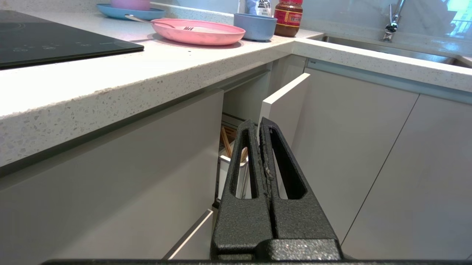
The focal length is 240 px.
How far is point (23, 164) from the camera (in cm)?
22.3
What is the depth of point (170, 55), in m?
0.38
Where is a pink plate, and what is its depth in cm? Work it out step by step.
Pixel: (210, 33)
Opposite edges: (153, 28), (242, 36)
Size in the image = √((242 − 153)² + (36 − 28)²) = 89 px
True size ≈ 17.8 cm
Depth = focal length × true size / size in the image = 240 × 17.8 / 89 = 48.0 cm
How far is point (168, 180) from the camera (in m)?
0.43
